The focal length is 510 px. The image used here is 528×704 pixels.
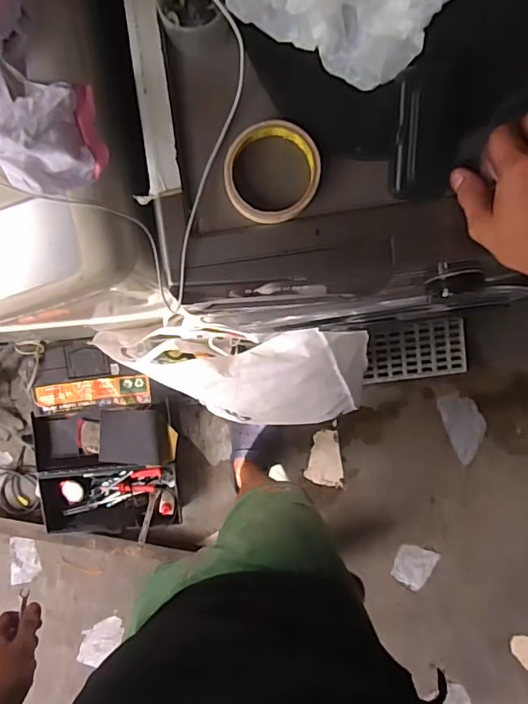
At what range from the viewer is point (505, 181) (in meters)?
0.44

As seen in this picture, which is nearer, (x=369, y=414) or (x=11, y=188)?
(x=11, y=188)

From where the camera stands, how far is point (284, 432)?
4.499ft

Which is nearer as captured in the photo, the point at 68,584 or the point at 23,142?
the point at 23,142

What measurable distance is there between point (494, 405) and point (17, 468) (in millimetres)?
1322

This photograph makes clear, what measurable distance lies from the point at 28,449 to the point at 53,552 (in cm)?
30.2

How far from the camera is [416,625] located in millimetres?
1438

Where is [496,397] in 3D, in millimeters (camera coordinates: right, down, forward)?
(602, 126, 1410)

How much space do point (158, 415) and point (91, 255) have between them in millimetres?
847

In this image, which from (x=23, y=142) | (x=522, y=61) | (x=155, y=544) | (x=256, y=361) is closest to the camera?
(x=23, y=142)

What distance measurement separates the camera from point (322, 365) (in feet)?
3.04

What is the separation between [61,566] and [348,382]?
98.9 centimetres

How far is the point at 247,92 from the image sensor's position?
0.49m

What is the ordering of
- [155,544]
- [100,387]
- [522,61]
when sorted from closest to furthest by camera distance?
[522,61] → [100,387] → [155,544]

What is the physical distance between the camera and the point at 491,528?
1.49 m

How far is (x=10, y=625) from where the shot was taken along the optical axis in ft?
1.92

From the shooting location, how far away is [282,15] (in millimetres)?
457

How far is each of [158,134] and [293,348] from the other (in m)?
0.48

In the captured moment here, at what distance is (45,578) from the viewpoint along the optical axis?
4.580 ft

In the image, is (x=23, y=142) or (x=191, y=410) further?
(x=191, y=410)

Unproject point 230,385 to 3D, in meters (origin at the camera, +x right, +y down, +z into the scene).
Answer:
(-0.064, 0.064, 0.921)

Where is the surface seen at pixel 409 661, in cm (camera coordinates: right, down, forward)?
(40.3, 87.4, 144.0)

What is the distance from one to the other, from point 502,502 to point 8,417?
138.2cm
